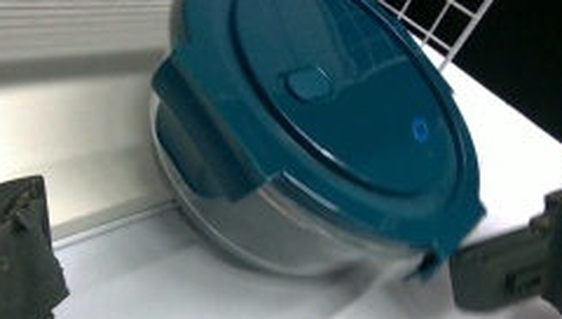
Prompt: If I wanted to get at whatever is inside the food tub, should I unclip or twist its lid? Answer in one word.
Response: Unclip

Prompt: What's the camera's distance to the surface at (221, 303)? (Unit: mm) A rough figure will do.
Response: 197

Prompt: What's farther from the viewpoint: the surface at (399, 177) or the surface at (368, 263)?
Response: surface at (368, 263)

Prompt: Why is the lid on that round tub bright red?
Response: It isn't red; it's teal.

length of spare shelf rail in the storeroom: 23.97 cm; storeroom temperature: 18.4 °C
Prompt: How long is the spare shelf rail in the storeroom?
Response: 23.97 cm

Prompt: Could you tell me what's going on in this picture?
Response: A round, clear container with a teal clip-on lid sits tilted on a white surface, leaning toward a pale panel. Dark gripper fingers show at the left and right edges, and part of a white wire rack is visible at the top right.

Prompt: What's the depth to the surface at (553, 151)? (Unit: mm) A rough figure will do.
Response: 481

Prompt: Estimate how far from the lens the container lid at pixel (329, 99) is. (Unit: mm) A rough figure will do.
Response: 198

